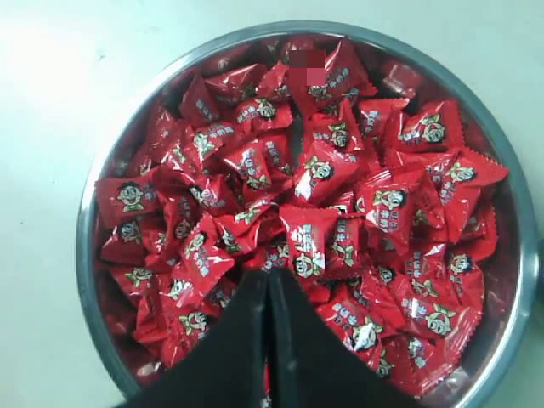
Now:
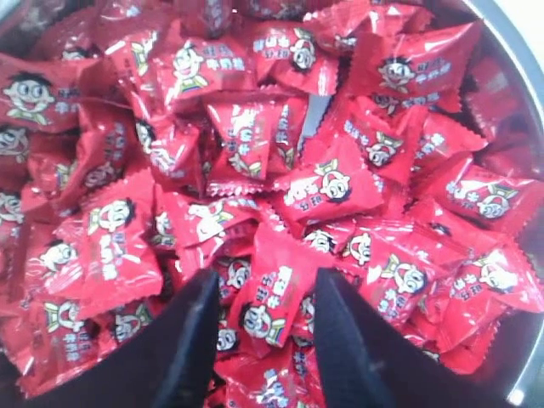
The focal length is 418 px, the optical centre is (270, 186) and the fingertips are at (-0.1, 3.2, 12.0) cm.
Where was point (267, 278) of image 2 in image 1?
[297, 235]
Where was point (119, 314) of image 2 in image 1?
[217, 291]
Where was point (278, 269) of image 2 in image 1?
[301, 227]
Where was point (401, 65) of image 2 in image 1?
[317, 83]
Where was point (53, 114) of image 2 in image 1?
[145, 201]
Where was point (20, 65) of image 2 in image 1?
[120, 180]
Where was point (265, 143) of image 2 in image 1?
[262, 162]
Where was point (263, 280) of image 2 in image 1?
[295, 237]
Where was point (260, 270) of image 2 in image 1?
[291, 234]
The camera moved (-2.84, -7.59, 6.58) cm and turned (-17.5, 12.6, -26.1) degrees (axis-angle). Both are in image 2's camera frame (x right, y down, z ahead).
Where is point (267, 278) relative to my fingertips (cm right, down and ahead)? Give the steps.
Same point in image 1: (297, 235)
Lens distortion: small
With the camera's turn undone = (297, 235) rotated by (17.5, -12.6, 26.1) degrees = (211, 96)
Shift in y = 96 - 278 = -182 px
Pixels from centre = 96 - 186 = -90 px
Depth = (focal length · move down - pixels from centre · move ahead) / shift = (418 · (-7.59) - (-90) · 6.58) / (-182) = (-3172.62 - (-592.2)) / (-182) = -2580.42 / (-182) = 14.2 cm
Right of the camera = (x - centre x) · depth / focal length = (267 - 270) · 14.2 / 418 = -0.1 cm
Down from the camera = (y - centre y) · depth / focal length = (278 - 186) · 14.2 / 418 = 3.1 cm
Offset = (right, down, depth) - fingertips = (-0.1, 3.1, 14.2) - (-0.1, 3.2, 12.0) = (0.0, -0.1, 2.2) cm
Between the fingers? no
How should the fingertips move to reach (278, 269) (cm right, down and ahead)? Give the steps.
Same point in image 1: (301, 227)
Lens distortion: small
With the camera's turn undone = (301, 227) rotated by (17.5, -12.6, 26.1) degrees = (218, 90)
Shift in y = 90 - 269 = -179 px
Pixels from centre = 90 - 186 = -96 px
Depth = (focal length · move down - pixels from centre · move ahead) / shift = (418 · (-7.59) - (-96) · 6.58) / (-179) = (-3172.62 - (-631.68)) / (-179) = -2540.94 / (-179) = 14.2 cm
Right of the camera = (x - centre x) · depth / focal length = (278 - 270) · 14.2 / 418 = 0.3 cm
Down from the camera = (y - centre y) · depth / focal length = (269 - 186) · 14.2 / 418 = 2.8 cm
Offset = (right, down, depth) - fingertips = (0.3, 2.8, 14.2) - (-0.1, 3.2, 12.0) = (0.4, -0.4, 2.2) cm
Between the fingers? no
